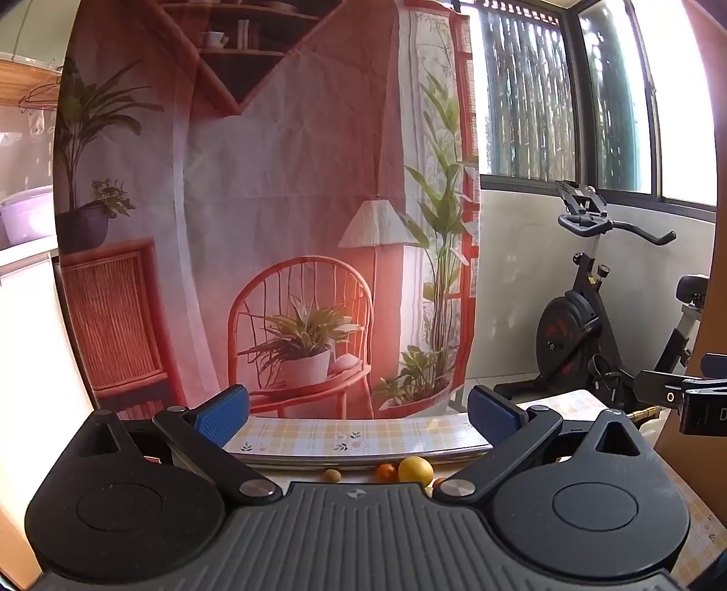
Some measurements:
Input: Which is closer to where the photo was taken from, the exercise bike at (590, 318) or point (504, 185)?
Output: exercise bike at (590, 318)
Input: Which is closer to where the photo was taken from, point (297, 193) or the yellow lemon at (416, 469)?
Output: yellow lemon at (416, 469)
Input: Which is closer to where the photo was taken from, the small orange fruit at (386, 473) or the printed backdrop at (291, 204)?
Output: small orange fruit
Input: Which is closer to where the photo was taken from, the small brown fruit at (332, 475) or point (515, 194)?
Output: small brown fruit at (332, 475)
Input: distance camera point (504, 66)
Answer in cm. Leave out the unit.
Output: 139.0
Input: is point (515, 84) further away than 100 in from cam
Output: no
